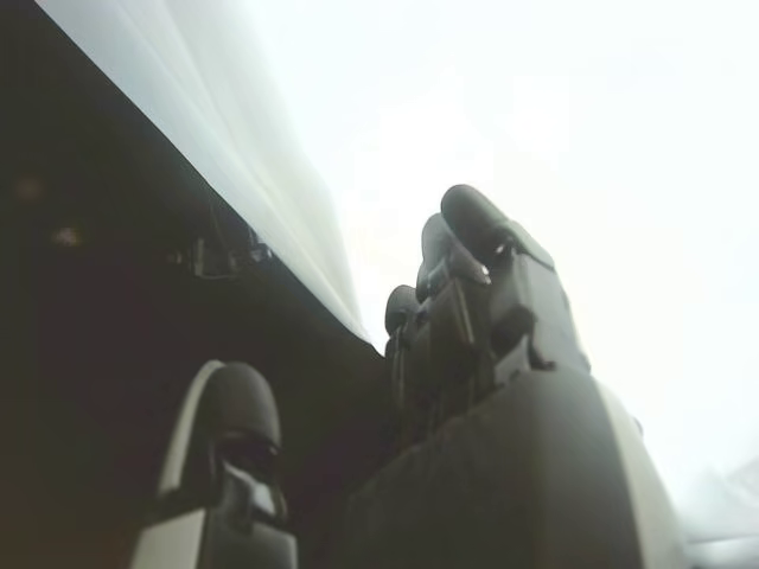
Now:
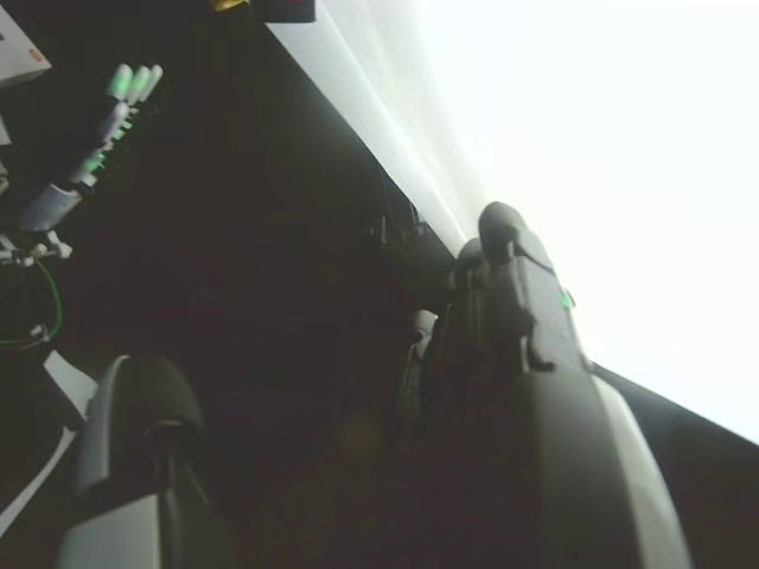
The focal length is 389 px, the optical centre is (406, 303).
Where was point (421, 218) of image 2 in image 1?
[260, 240]
